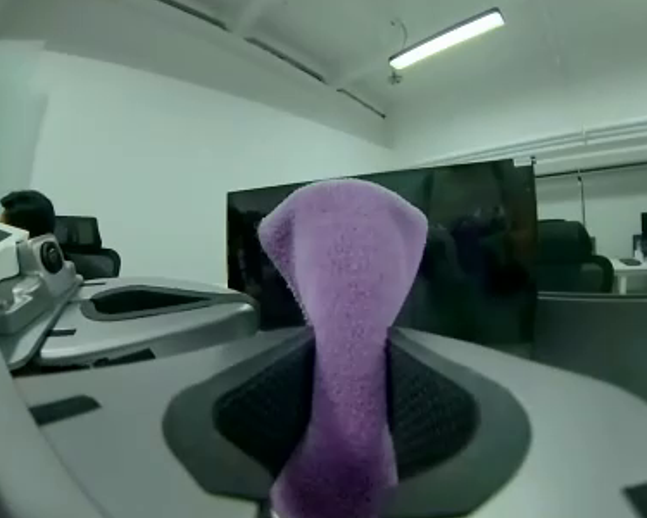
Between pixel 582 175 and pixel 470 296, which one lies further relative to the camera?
pixel 582 175

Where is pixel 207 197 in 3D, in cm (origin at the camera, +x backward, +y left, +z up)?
(-226.4, 106.9, 52.7)

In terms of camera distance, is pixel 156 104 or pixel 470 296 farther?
pixel 156 104

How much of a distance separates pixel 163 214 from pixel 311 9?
2.55 m

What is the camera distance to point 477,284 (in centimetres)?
31.5

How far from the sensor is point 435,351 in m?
0.08

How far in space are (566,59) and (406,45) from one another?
1877mm

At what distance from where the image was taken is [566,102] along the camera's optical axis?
1.69m

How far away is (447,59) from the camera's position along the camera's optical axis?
2.34m

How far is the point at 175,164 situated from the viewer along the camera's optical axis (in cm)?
206.3

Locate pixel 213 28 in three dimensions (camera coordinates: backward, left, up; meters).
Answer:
(-2.063, 1.299, 2.424)

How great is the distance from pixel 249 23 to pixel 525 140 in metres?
3.32

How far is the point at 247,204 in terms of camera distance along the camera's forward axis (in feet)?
1.86

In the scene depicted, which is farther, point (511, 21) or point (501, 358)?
point (511, 21)

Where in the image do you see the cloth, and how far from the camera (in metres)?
[340,346], 0.094 metres

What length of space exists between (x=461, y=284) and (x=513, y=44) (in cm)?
335.3

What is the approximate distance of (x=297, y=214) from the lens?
11.1 centimetres

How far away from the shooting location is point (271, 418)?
0.262 feet
